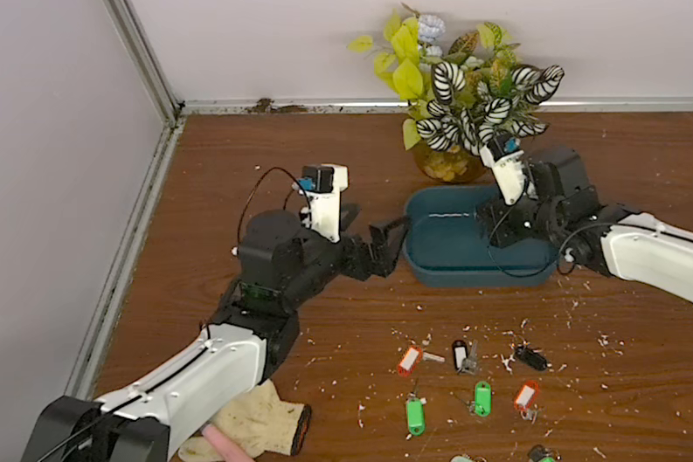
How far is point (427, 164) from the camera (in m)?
1.12
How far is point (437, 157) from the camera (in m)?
1.10
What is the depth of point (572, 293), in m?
0.99
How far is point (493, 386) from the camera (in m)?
0.89
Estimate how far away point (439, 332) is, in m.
0.94
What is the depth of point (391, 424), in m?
0.86
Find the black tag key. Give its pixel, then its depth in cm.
(462, 362), 90.9 cm
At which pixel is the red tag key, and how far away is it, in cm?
(525, 400), 87.3 cm
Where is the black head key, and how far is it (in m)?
(528, 356), 0.913 m
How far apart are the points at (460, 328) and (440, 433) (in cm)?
15.3
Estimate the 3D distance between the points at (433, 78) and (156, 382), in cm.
52.5
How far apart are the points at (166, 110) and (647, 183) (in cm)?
93.0
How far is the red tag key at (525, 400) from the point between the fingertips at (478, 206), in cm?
28.0
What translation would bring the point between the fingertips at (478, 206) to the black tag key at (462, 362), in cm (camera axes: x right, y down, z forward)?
-2.5, 22.1, -4.0
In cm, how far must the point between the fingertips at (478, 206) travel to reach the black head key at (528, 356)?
22.8
